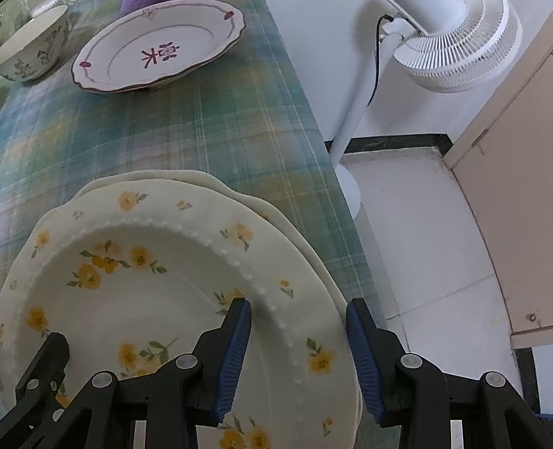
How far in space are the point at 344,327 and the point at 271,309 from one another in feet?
0.103

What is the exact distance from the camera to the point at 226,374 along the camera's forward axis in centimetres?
7.6

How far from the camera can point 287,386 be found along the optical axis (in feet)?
0.357

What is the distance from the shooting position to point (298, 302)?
11.8 centimetres

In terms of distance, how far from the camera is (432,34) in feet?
1.232

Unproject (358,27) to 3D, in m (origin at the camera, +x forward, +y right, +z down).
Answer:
(0.550, 0.185, -0.472)

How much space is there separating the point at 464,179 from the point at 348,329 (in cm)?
121.7

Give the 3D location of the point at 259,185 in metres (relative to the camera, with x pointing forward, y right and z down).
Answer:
(0.188, -0.011, -0.026)

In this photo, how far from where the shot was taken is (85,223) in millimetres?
128

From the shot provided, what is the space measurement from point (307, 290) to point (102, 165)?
7.08 inches

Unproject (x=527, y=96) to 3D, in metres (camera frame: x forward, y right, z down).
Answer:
(0.598, 0.801, -0.432)

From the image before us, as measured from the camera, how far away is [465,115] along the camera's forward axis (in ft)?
2.961

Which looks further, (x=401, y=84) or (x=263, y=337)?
(x=401, y=84)

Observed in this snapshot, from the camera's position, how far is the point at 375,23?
540 mm

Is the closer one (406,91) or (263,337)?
(263,337)

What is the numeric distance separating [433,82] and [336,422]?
526mm

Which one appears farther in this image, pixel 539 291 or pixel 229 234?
pixel 539 291

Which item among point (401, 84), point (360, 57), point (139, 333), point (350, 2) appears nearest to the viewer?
point (139, 333)

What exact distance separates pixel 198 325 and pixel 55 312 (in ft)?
0.299

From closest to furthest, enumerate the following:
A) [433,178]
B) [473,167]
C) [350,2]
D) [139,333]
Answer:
1. [139,333]
2. [350,2]
3. [473,167]
4. [433,178]

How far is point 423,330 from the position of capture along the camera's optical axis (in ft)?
2.781

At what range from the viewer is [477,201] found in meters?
0.974

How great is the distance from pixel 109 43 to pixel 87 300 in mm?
268
